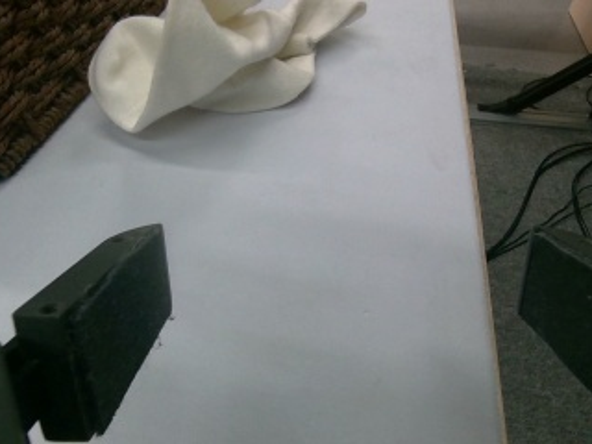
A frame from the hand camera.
Of the spot at (24,243) and the spot at (522,424), which sits deeper in the scene? spot at (522,424)
Of the spot at (163,128) and the spot at (467,172), which sits deeper in the scene? spot at (163,128)
Of the spot at (443,121) and the spot at (439,206), which sits deeper in the scene? spot at (443,121)
Give the depth of the spot at (176,206) relative to the camera. [cm] Round it. Leave out the unit. 16
